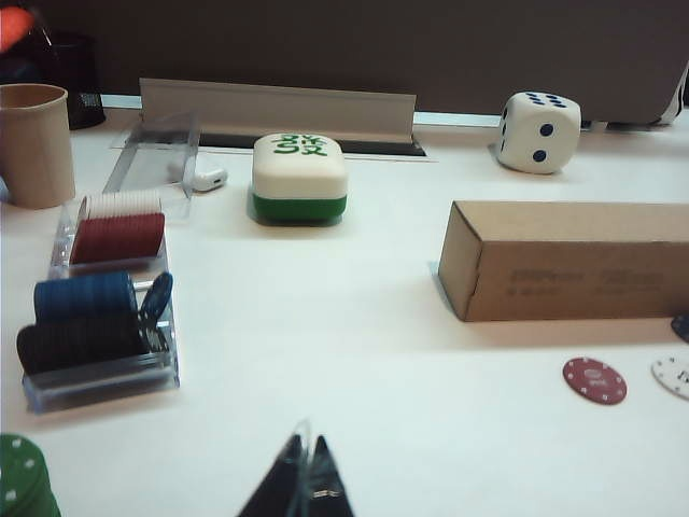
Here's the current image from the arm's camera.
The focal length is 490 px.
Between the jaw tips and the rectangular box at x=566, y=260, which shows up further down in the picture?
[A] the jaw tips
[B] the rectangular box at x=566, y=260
[A]
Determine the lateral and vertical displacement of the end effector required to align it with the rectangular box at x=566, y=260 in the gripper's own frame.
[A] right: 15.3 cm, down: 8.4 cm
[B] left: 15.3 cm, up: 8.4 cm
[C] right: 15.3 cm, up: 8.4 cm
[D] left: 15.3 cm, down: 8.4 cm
[A]
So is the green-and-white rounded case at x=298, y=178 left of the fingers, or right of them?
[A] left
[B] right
[A]
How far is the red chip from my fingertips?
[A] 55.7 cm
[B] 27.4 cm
[B]
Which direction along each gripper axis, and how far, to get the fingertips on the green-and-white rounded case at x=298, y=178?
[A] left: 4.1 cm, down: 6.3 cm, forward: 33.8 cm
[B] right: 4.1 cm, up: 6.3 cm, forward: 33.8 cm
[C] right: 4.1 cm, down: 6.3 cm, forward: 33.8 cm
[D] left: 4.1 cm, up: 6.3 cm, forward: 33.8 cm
[A]
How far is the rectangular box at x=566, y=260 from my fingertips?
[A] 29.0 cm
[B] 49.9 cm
[A]
